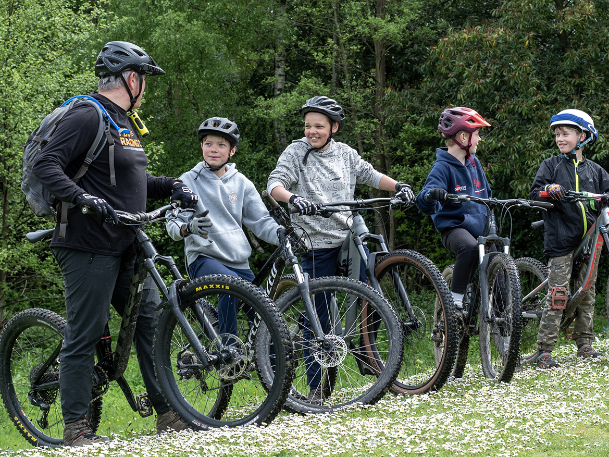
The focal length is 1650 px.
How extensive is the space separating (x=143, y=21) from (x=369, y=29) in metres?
5.96

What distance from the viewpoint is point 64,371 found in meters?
8.26

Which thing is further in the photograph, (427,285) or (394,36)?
(394,36)

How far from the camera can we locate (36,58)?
2813cm

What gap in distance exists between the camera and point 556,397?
9262 millimetres

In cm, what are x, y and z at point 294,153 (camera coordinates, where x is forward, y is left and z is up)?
(1079, 7, 49)

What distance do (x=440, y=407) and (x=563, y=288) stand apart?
3017 millimetres

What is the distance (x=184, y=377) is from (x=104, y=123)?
135cm

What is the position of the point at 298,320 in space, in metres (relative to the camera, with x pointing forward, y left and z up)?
(8.85, 0.03, -0.49)

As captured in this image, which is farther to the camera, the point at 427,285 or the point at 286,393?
the point at 427,285

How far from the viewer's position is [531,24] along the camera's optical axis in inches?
1270

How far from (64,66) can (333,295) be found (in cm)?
2076

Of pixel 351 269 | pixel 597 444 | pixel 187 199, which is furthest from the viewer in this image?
pixel 351 269

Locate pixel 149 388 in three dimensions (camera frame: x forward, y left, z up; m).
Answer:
(8.79, 0.82, -0.85)

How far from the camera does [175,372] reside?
27.7 ft

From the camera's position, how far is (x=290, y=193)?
9550 millimetres

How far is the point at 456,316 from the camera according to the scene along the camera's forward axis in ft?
31.2

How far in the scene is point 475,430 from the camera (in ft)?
25.4

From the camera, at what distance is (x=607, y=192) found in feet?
39.4

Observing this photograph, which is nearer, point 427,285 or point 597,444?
point 597,444

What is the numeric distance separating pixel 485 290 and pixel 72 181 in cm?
354

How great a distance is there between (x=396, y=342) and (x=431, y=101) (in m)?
27.0

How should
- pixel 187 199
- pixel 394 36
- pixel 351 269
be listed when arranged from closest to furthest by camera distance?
pixel 187 199 → pixel 351 269 → pixel 394 36
